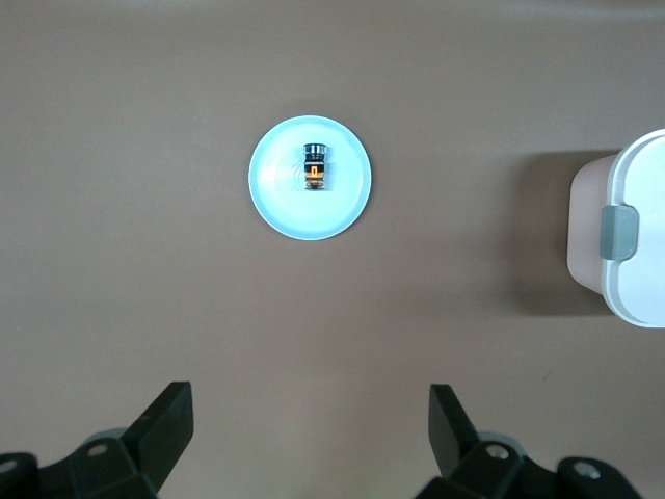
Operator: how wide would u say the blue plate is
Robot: about 185 millimeters
